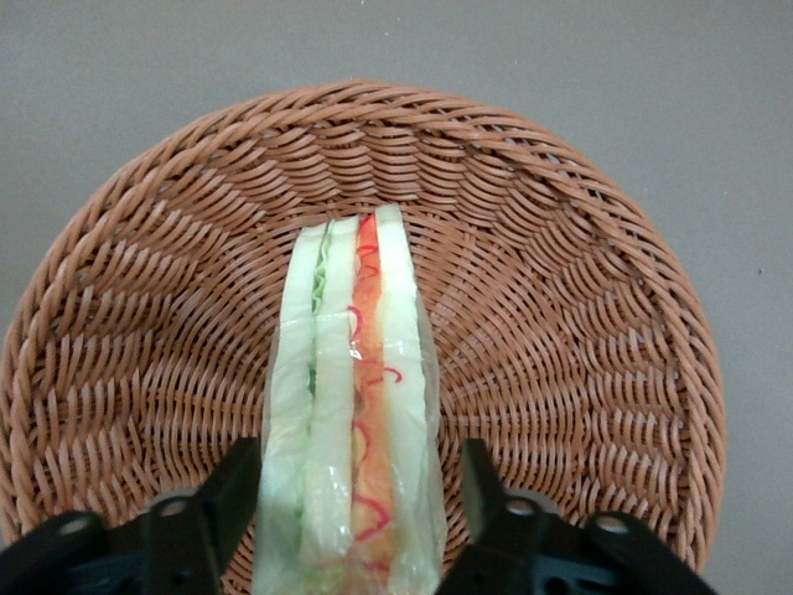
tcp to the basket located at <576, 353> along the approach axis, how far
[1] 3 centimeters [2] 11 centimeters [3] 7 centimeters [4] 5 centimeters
[3] 7 centimeters

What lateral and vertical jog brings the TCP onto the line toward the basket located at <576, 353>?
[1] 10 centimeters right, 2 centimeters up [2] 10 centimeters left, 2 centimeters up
[1] 10 centimeters right, 2 centimeters up

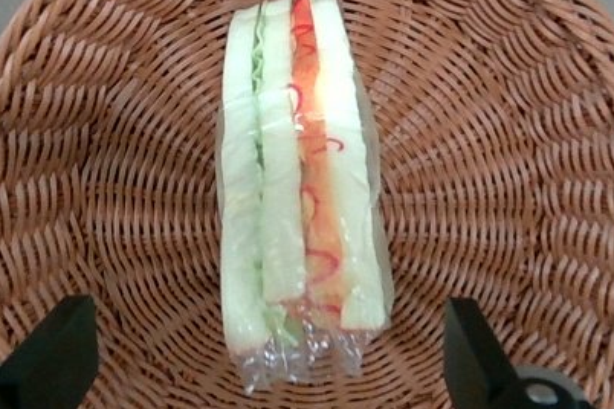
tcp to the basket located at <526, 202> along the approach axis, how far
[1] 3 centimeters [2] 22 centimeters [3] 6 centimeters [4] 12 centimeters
[4] 12 centimeters

